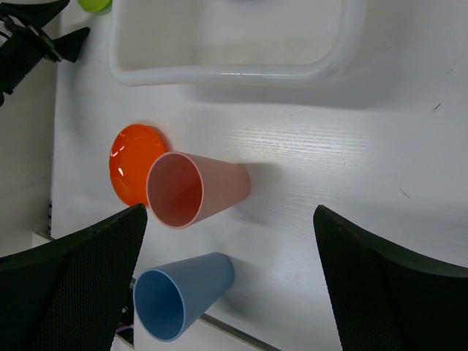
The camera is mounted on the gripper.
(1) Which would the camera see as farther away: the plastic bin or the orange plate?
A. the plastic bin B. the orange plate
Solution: B.
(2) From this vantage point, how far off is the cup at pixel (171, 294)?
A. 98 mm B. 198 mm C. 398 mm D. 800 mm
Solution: C.
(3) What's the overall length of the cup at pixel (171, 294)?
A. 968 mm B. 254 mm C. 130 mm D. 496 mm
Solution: C.
